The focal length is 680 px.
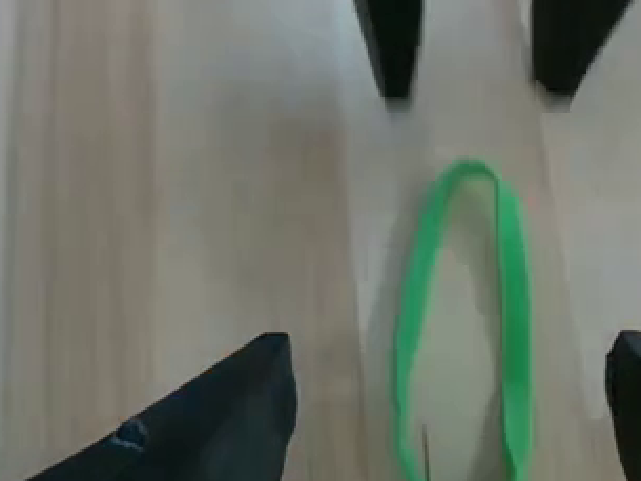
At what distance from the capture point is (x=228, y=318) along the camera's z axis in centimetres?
14.8

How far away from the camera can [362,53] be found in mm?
165

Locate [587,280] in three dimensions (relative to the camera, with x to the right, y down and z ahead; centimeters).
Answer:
(5.8, 0.9, 14.4)

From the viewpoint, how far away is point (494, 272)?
0.480ft

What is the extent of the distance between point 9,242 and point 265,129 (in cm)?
6.1

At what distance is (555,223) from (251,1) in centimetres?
9.1

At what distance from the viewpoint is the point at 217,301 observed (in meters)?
0.149

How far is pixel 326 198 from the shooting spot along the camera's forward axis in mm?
155

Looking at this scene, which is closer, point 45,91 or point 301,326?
point 301,326

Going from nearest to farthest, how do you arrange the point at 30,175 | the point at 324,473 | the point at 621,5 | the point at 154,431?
the point at 154,431, the point at 621,5, the point at 324,473, the point at 30,175

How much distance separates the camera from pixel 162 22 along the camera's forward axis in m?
0.172

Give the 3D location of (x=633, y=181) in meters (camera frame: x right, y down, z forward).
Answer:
(0.072, -0.014, 0.150)

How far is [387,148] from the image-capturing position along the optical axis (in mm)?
157

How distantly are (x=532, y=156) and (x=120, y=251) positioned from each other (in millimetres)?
94

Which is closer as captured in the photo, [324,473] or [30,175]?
[324,473]

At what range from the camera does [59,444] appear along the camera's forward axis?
143 millimetres

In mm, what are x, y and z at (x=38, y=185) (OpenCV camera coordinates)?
(-62, -12, 161)

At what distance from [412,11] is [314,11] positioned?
2.57 inches

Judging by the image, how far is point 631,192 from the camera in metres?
0.149

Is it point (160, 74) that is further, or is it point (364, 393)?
point (160, 74)

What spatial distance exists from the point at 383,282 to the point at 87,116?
79 millimetres

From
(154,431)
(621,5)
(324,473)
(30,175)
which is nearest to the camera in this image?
(154,431)

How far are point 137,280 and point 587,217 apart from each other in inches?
3.93
